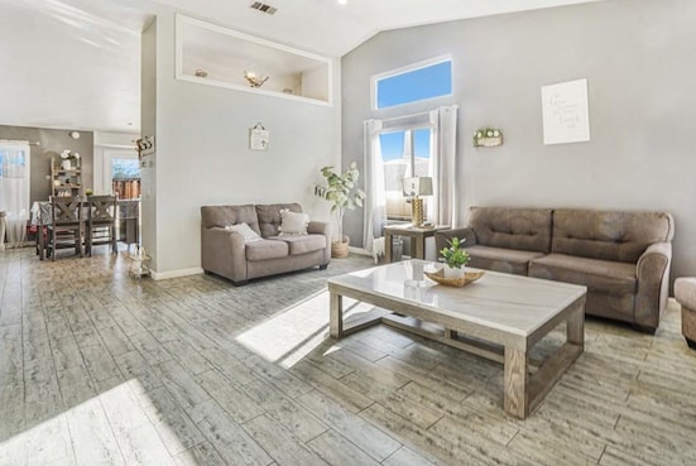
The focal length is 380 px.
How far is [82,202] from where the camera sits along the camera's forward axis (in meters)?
6.08

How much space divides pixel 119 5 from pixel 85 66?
1799mm

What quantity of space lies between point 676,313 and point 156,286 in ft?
16.7

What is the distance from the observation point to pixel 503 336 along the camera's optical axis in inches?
71.0

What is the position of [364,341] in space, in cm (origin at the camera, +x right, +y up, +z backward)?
(12, -77, -268)

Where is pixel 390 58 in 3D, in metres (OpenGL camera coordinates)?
(0.64, 2.61, -5.59)

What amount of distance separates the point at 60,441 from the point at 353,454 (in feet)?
4.17

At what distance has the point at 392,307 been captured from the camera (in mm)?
2288

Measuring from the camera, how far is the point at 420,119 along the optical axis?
5.25m

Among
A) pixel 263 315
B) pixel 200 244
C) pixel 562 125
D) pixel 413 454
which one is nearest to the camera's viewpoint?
pixel 413 454

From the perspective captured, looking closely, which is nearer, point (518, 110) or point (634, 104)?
point (634, 104)

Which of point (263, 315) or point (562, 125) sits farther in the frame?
point (562, 125)

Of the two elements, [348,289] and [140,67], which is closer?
[348,289]

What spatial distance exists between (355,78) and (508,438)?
5.69 meters

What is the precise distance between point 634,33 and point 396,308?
11.8 ft

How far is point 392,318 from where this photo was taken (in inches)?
119

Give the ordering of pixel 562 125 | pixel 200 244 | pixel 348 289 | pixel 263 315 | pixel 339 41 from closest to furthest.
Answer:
pixel 348 289 → pixel 263 315 → pixel 562 125 → pixel 200 244 → pixel 339 41

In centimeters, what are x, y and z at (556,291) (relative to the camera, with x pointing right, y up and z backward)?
(132, -37, -239)

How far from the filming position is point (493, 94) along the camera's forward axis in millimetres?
4500

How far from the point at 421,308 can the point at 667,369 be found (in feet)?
5.11

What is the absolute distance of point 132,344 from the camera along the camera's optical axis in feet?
8.65

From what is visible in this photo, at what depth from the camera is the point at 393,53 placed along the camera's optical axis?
5549 millimetres

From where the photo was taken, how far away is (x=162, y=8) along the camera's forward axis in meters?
4.29
